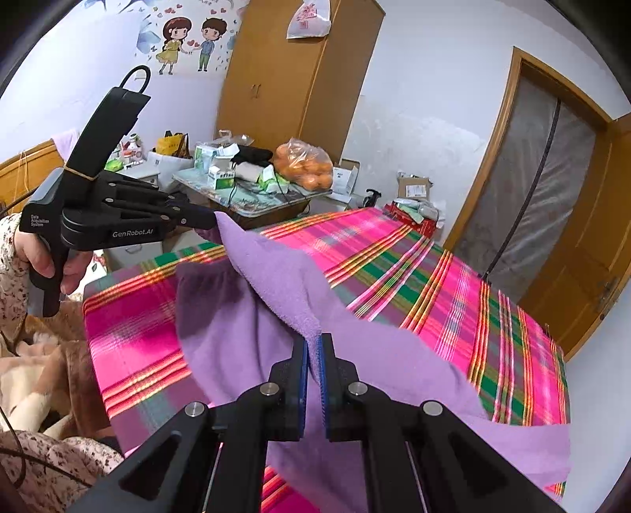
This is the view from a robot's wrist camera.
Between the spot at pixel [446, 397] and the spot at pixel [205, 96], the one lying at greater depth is the spot at pixel [205, 96].
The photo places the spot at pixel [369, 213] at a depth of 66 cm.
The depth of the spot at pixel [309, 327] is 13 cm.
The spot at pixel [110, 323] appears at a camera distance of 20 cm.
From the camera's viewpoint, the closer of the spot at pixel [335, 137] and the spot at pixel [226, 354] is the spot at pixel [226, 354].
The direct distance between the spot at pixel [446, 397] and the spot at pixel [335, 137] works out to 164 cm.
